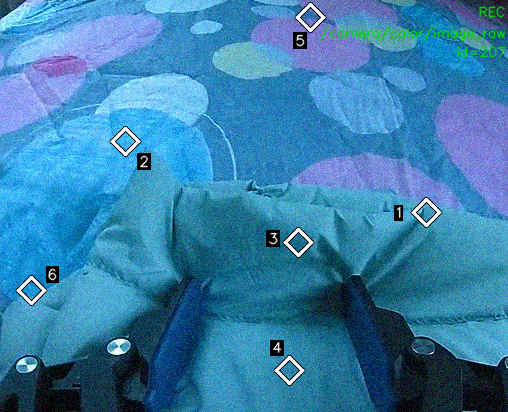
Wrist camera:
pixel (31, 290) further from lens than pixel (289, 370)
yes
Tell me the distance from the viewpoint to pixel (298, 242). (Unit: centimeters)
11.9 cm
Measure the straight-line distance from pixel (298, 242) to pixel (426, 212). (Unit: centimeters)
5.7 cm
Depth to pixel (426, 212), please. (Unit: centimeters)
12.3 cm
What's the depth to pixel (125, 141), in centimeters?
19.0 cm
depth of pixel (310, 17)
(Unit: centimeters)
33.2 cm
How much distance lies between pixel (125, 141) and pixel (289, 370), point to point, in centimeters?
15.8 cm
